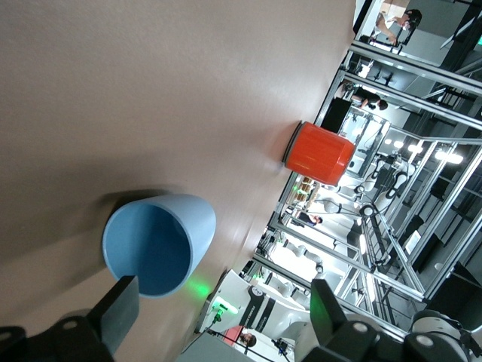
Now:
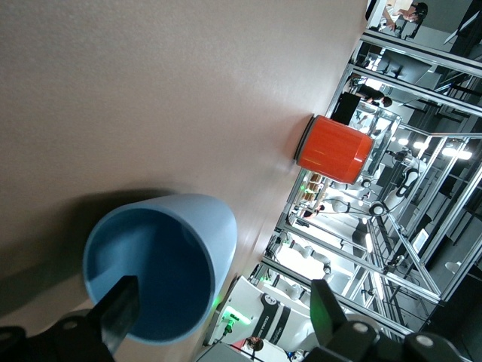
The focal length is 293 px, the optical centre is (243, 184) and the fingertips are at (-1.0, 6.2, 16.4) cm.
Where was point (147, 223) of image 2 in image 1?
[147, 215]
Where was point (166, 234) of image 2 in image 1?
[161, 224]
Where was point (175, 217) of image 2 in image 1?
[166, 211]
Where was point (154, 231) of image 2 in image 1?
[151, 222]
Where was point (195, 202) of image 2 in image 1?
[182, 201]
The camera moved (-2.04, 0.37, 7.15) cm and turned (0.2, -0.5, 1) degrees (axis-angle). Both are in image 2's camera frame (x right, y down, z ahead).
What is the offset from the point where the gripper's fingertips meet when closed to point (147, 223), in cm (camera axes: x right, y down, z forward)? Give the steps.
Match in image 1: (147, 215)
Lens distortion: small
Without the rotation = (147, 215) rotated by (-0.2, 0.5, -1) degrees = (150, 218)
Parallax in y = 218 - 223 = -5 px, too small to triangulate
Depth by eye ≈ 20.0 cm
Right of the camera = (x - centre x) * depth / focal length = (147 - 243) * 20.0 / 293 = -6.6 cm
Down from the camera = (y - centre y) * depth / focal length = (223 - 184) * 20.0 / 293 = 2.7 cm
Offset = (right, down, depth) - fingertips = (-6.6, 2.7, 20.0) - (-1.0, 6.2, 16.4) = (-5.6, -3.5, 3.6) cm
Between the fingers? no
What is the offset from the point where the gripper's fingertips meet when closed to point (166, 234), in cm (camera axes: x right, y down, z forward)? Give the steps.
Match in image 1: (161, 224)
Lens distortion: small
Without the rotation = (161, 224) rotated by (-0.2, 0.5, -1) degrees = (164, 226)
Parallax in y = 226 - 234 = -8 px, too small to triangulate
Depth by eye ≈ 21.8 cm
Right of the camera = (x - centre x) * depth / focal length = (166 - 243) * 21.8 / 293 = -5.7 cm
Down from the camera = (y - centre y) * depth / focal length = (234 - 184) * 21.8 / 293 = 3.7 cm
Offset = (right, down, depth) - fingertips = (-5.7, 3.7, 21.8) - (-1.0, 6.2, 16.4) = (-4.7, -2.5, 5.4) cm
Between the fingers? no
